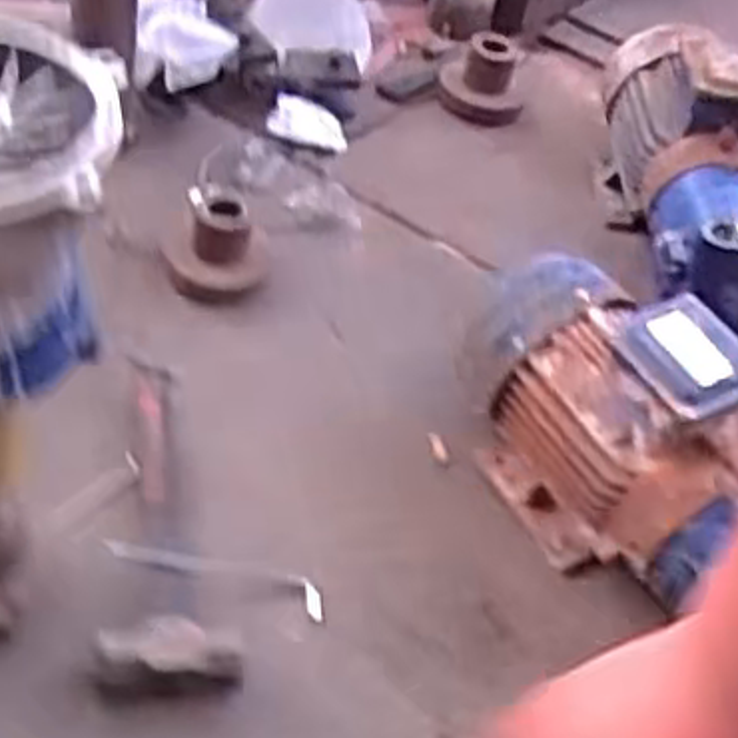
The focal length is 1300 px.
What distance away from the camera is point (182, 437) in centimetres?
124.9

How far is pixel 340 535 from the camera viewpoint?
1217 millimetres

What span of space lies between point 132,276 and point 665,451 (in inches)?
24.12

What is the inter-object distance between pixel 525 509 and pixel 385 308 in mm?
313

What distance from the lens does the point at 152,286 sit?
1420 mm

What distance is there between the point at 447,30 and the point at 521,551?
1000 mm

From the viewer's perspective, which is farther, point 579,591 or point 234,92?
point 234,92

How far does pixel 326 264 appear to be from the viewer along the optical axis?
1495 mm

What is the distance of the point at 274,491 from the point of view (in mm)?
1245

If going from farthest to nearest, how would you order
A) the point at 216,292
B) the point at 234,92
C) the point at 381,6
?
1. the point at 381,6
2. the point at 234,92
3. the point at 216,292

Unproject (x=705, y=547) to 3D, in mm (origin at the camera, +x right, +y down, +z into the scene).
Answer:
(275, 145, 1111)

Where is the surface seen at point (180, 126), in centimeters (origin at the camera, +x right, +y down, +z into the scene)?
(-24.0, -30.8, 162.5)

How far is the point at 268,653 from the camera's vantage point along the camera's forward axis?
1.091 metres

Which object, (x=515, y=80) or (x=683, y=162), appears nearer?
(x=683, y=162)

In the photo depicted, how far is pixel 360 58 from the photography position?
1816mm

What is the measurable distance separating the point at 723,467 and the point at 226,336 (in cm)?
53.4

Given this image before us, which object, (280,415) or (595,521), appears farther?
(280,415)

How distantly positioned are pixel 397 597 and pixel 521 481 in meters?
0.173

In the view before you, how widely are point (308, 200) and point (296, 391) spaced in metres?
0.328

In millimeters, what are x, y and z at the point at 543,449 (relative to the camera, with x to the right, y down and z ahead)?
(159, 73, 1222)

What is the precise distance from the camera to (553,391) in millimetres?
1189

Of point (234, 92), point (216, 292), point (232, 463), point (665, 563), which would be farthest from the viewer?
point (234, 92)

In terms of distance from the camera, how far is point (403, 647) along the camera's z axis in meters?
1.141
